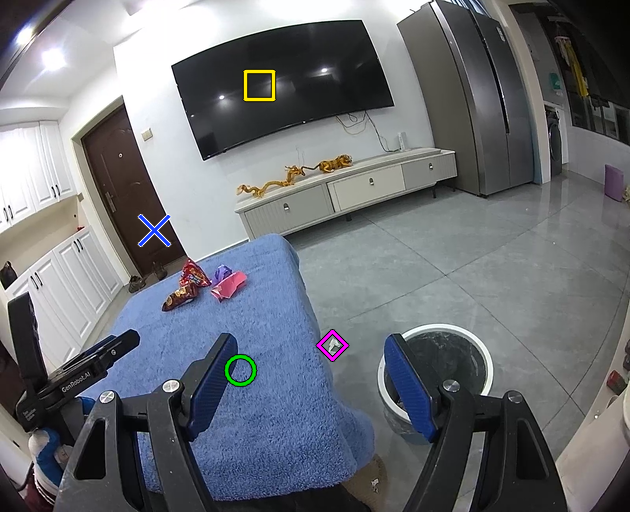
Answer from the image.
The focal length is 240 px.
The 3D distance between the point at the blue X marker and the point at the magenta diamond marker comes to 2353 mm.
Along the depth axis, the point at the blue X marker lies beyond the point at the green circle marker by 1913 mm.
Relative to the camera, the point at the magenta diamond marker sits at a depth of 894 mm.
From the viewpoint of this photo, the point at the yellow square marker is 1314 mm away.
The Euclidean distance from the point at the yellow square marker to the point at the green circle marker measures 1813 mm.
